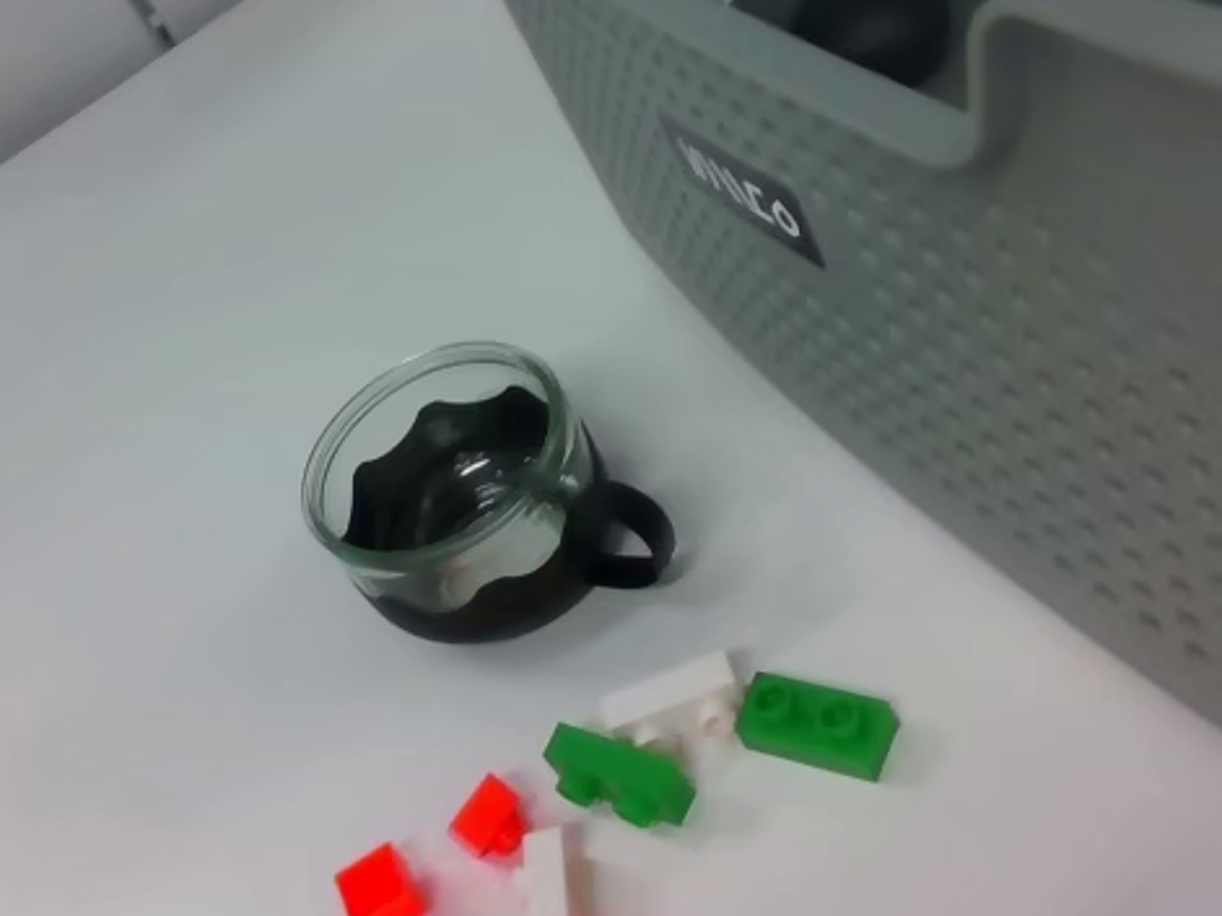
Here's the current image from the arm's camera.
> how long is the green block seen at (815, 725) actually, not in the image
Use centimeters. Round it. Number only.
3
> In the real world, how long is the white block seen at (678, 709) (centimeters)? Round it. Number only.
3
> For a 4 centimetres opening, is the green block seen at (815, 725) narrow enough? (yes/no)
yes
> Measure the white block seen at (678, 709) to the red block seen at (486, 826), straight line. Use centimeters. Round it. Number only.
5
